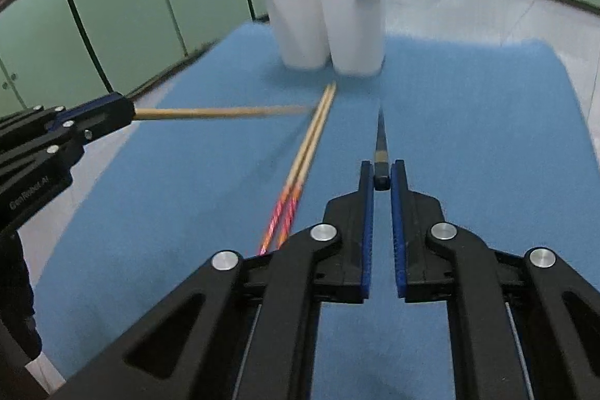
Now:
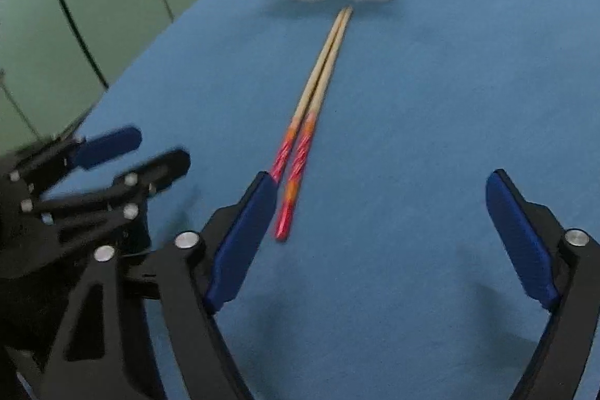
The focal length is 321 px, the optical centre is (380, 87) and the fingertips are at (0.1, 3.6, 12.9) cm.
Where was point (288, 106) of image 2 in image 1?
[281, 174]
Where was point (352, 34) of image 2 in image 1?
[336, 109]
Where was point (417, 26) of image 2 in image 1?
[394, 102]
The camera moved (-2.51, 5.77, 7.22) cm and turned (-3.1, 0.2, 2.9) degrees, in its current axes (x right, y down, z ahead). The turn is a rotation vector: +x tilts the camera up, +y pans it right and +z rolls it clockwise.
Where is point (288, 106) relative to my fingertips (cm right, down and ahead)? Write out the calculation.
In image 1: (281, 174)
Lens distortion: too large to triangulate
Estimated depth ≈ 22.2 cm
Right of the camera ≈ -6.6 cm
Down from the camera ≈ 1.4 cm
From the fingertips = (right, down, depth) - fingertips = (-6.6, 1.4, 22.2) - (0.1, 3.6, 12.9) = (-6.7, -2.2, 9.3) cm
If I closed now, would that point be between the fingertips? no
